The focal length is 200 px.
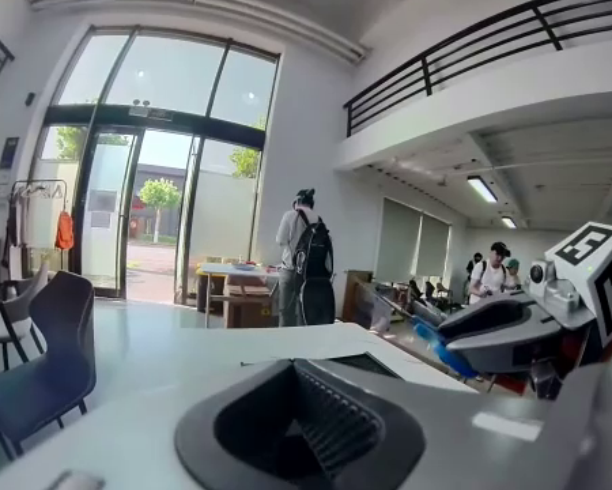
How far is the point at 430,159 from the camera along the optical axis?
2960 millimetres

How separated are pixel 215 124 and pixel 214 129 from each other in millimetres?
97

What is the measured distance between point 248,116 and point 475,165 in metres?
3.71

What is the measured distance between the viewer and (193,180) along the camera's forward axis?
2713 millimetres

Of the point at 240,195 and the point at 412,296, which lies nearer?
the point at 240,195

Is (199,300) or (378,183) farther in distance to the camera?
(378,183)

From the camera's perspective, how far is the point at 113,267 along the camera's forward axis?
7.314 feet

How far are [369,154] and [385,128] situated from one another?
41.4 cm

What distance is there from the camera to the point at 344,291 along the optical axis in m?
3.68

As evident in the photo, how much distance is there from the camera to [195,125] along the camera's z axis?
2.64 metres

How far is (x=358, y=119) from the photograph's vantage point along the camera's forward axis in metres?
3.42

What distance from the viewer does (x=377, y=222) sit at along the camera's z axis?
156.67 inches

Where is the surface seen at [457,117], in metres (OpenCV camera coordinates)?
(1.503, -1.276, 1.626)

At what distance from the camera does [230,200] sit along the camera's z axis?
2994mm

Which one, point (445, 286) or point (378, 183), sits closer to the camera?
point (378, 183)

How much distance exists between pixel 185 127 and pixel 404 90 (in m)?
3.27

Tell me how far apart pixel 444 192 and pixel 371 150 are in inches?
105.93

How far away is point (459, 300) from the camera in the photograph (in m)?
5.34

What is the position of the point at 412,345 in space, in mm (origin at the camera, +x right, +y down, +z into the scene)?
(1717, 1561, 2853)

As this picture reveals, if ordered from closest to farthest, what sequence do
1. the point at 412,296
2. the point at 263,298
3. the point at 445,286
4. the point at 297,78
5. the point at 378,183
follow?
the point at 263,298 → the point at 297,78 → the point at 378,183 → the point at 412,296 → the point at 445,286

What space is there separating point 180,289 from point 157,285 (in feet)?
1.21

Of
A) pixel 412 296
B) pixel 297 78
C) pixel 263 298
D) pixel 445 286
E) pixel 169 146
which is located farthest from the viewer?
pixel 445 286

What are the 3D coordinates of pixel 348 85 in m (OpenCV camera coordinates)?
(0.899, -3.267, 3.617)
